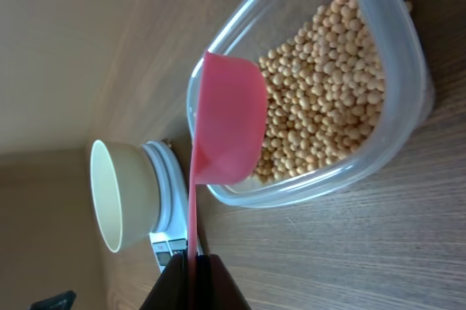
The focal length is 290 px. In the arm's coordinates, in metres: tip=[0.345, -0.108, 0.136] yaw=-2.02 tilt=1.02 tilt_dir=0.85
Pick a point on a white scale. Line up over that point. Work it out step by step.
White scale: at (168, 236)
Spot straight below the gripper: (410, 194)
Gap right in the image ≈ -0.298 m
Gap up in the image ≈ -0.148 m
Image right, in the arm's axes = (cos(yaw), sin(yaw)) = (cos(-2.02), sin(-2.02)) = (-0.434, -0.901)
Image up, in the arm's axes = (-sin(yaw), cos(yaw)) = (0.901, -0.434)
Move = gap right · image right + gap up · image up = -0.298 · (-0.434, -0.901) + (-0.148) · (0.901, -0.434) = (-0.004, 0.333) m
Target = tip + move = (0.345, -0.108) + (-0.004, 0.333) = (0.341, 0.225) m
Length of the move = √((-0.004)² + 0.333²) = 0.333 m
Lined up before the move (within 0.02 m)? 0.333 ≥ 0.02, so no
